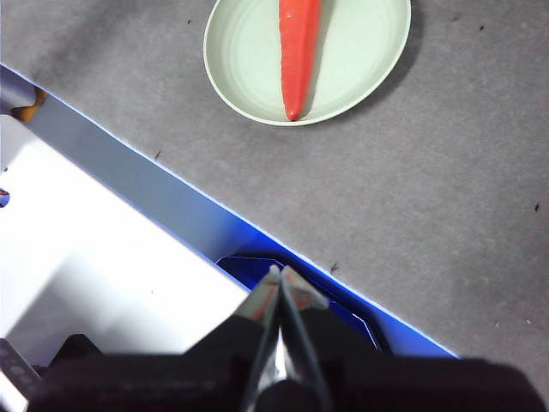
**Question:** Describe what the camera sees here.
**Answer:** A round, pale green dish holding a long, tapered red-orange item sits on a grey surface. A strip with a blue tint runs diagonally across the view, with a bright white surface to its lower left. The dark, blurry parts of a gripper show along the bottom edge.

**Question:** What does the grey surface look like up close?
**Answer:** It is mottled grey with small dark specks scattered over it.

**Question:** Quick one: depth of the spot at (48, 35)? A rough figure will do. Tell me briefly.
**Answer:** 49 centimetres.

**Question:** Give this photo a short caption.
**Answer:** Gripper's view of a dish on grey

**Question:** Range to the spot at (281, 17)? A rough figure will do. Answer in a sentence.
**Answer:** Its depth is about 37 centimetres.

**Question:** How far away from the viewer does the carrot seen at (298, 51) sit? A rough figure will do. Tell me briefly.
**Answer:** 36 centimetres, roughly.

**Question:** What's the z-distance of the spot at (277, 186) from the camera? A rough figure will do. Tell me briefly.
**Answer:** 36 centimetres from the camera.

